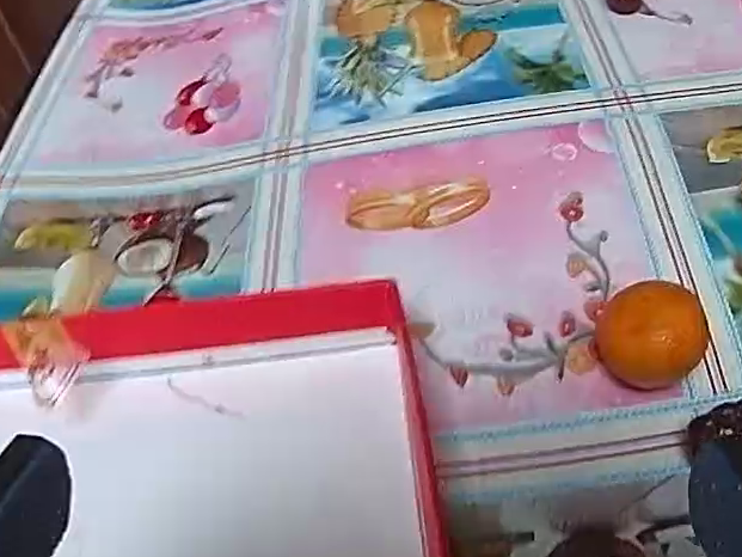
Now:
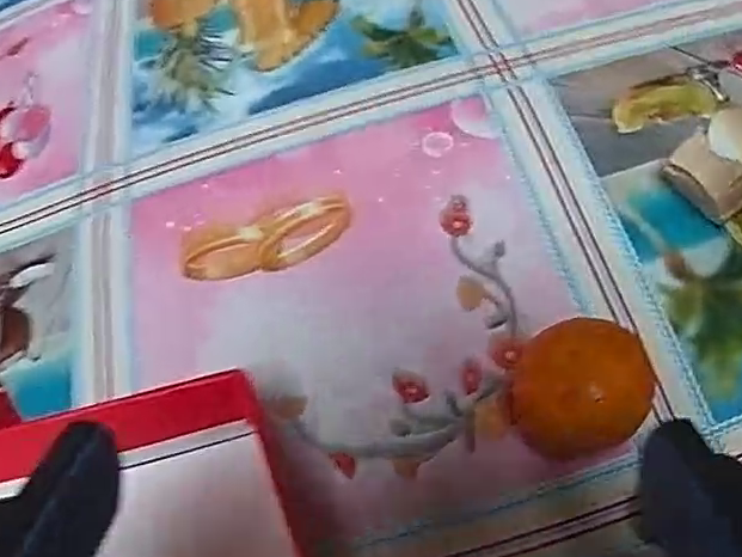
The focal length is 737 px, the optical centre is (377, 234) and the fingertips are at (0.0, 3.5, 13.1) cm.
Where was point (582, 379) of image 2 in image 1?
[651, 315]
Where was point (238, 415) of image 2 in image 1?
[385, 323]
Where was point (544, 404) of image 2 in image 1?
[620, 341]
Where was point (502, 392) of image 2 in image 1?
[590, 339]
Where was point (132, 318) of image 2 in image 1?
[297, 251]
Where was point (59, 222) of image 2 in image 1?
[241, 173]
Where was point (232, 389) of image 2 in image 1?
[384, 299]
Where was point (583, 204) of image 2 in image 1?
[674, 211]
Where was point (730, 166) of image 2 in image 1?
out of view
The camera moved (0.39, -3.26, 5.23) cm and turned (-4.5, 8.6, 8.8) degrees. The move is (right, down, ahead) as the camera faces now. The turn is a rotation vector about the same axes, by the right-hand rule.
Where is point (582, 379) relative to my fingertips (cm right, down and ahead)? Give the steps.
In image 1: (651, 315)
Lens distortion: noticeable, but triangulation still works here
Without the rotation = (651, 315) rotated by (4.5, -8.6, -8.8) degrees = (535, 222)
Disparity in y = 222 − 379 = -157 px
Pixels from centre = 222 − 234 = -12 px
Depth = (focal length × move down − pixels from centre × move ahead) ÷ disparity = (737 × (-3.26) − (-12) × 5.23) ÷ (-157) = (-2402.62 − (-62.76)) ÷ (-157) = -2339.86 ÷ (-157) = 14.9 cm
Right of the camera ≈ 4.3 cm
Down from the camera ≈ 3.0 cm
From the fingertips = (right, down, depth) − fingertips = (4.3, 3.0, 14.9) − (0.0, 3.5, 13.1) = (4.3, -0.5, 1.8) cm
Would closing now pinch that exact spot? no
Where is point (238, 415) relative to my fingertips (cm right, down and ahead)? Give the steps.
In image 1: (385, 323)
Lens distortion: small
Without the rotation = (385, 323) rotated by (4.5, -8.6, -8.8) degrees = (284, 272)
Disparity in y = 272 − 415 = -143 px
Pixels from centre = 272 − 234 = 38 px
Depth = (focal length × move down − pixels from centre × move ahead) ÷ disparity = (737 × (-3.26) − 38 × 5.23) ÷ (-143) = (-2402.62 − 198.74) ÷ (-143) = -2601.36 ÷ (-143) = 18.2 cm
Right of the camera ≈ -3.6 cm
Down from the camera ≈ 4.6 cm
From the fingertips = (right, down, depth) − fingertips = (-3.6, 4.6, 18.2) − (0.0, 3.5, 13.1) = (-3.6, 1.1, 5.1) cm
Would closing now pinch that exact spot? no
